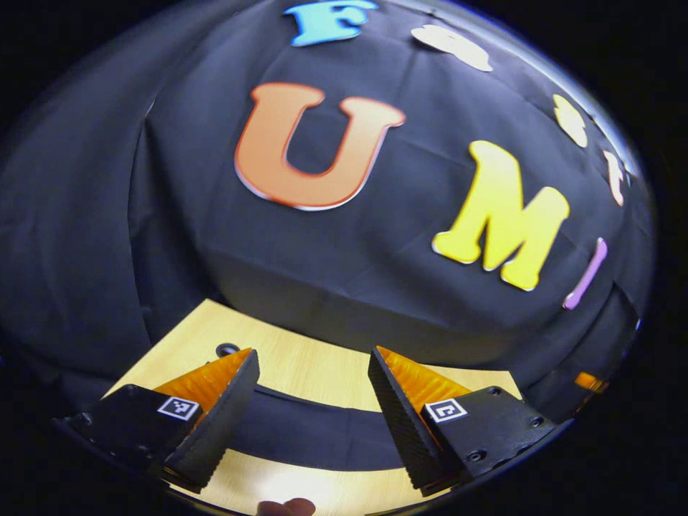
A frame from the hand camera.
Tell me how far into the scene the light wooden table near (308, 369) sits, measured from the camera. 43.7 cm
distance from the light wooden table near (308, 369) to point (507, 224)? 55.3 cm
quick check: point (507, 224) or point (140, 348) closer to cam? point (507, 224)
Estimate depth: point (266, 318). 53.0 cm
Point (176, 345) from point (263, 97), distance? 62.2 cm
